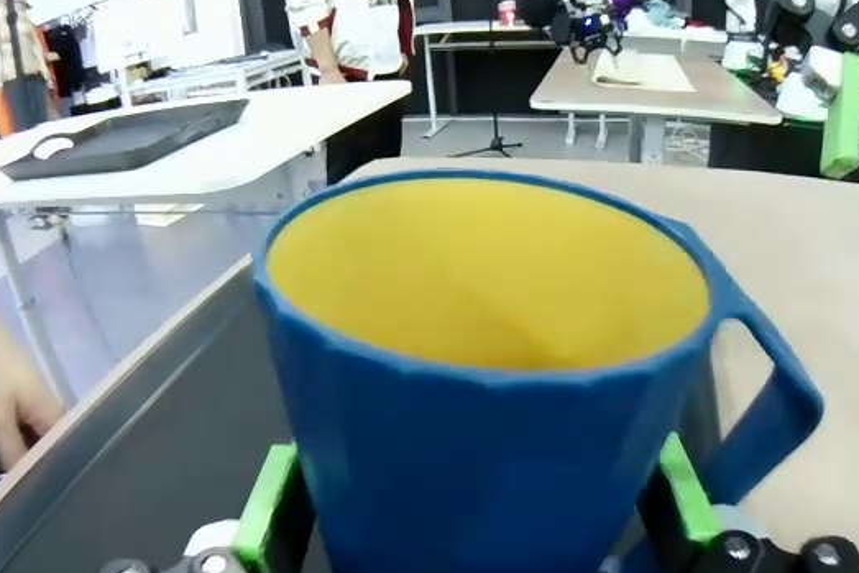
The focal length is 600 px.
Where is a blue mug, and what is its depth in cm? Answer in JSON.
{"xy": [493, 337], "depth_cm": 13.6}
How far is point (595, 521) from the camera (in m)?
0.095
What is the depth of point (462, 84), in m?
4.251
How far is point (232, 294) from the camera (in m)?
0.333
